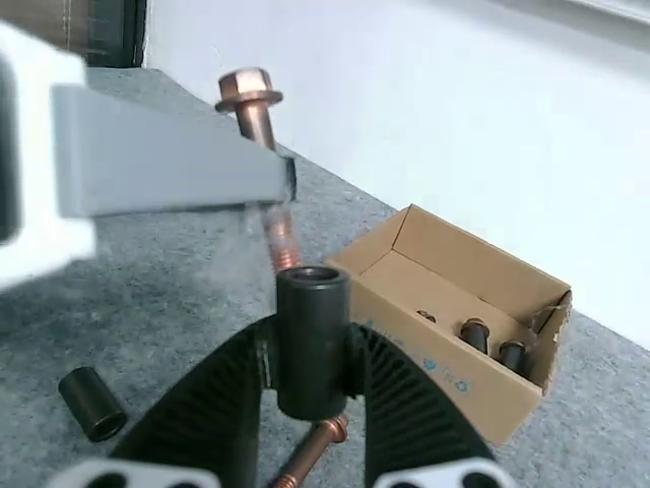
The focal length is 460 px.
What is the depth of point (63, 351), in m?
0.247
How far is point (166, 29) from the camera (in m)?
0.651
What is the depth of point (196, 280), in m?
0.324
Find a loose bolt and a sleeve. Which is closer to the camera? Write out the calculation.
Loose bolt: pixel (310, 453), depth ≈ 22.7 cm
Sleeve: pixel (310, 340), depth ≈ 11.0 cm
Comparison: 11.0 < 22.7
Closer to the camera: sleeve
